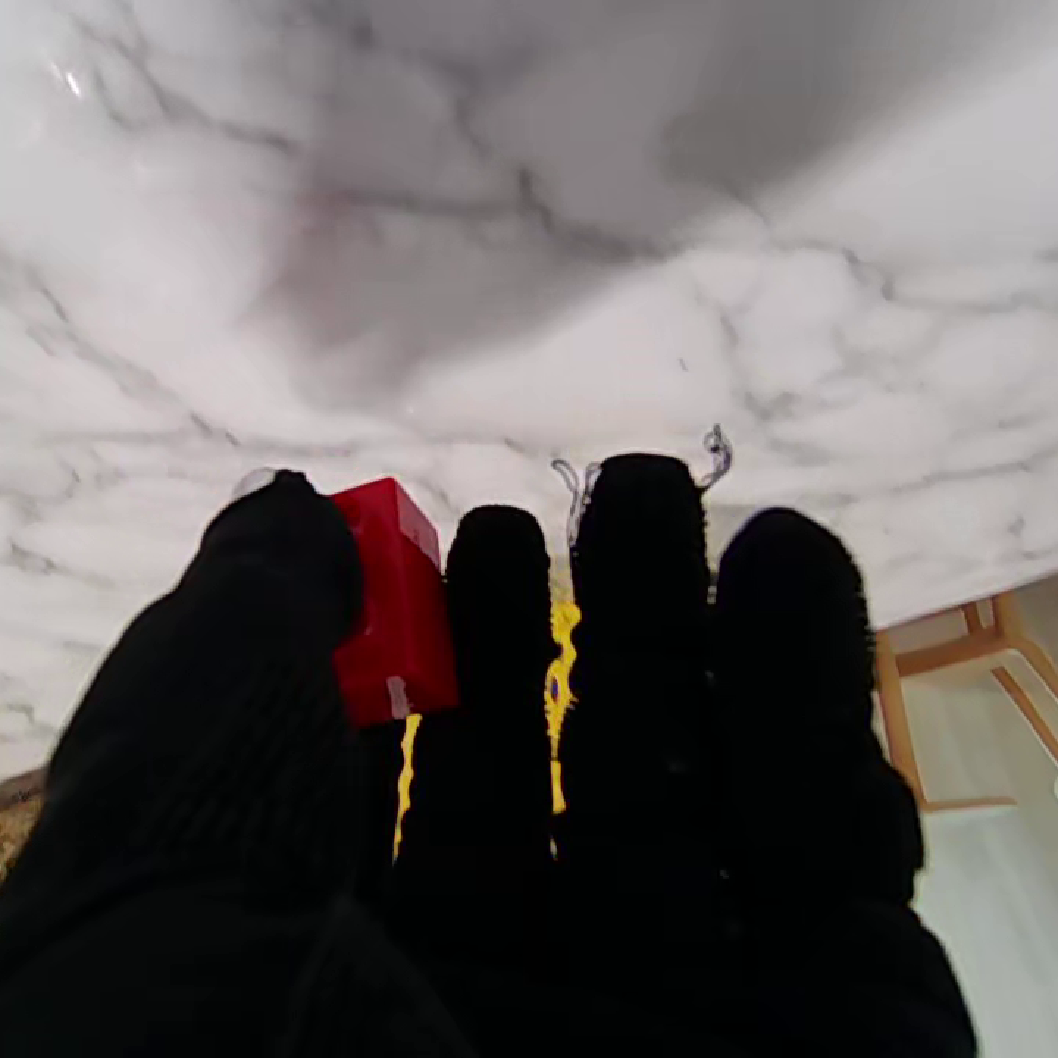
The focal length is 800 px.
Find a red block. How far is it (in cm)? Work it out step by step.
Pixel: (394, 663)
Edge pixels: (370, 483), (402, 717)
Apparent size = sqrt((402 - 370)^2 + (717 - 483)^2) = 236 px
Actual size ≈ 3.5 cm
Depth = focal length * actual size / apparent size = 800 * 3.5 / 236 = 11.9 cm
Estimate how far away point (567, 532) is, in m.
0.24
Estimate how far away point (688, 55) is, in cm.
10.5
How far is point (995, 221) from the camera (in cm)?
14.6
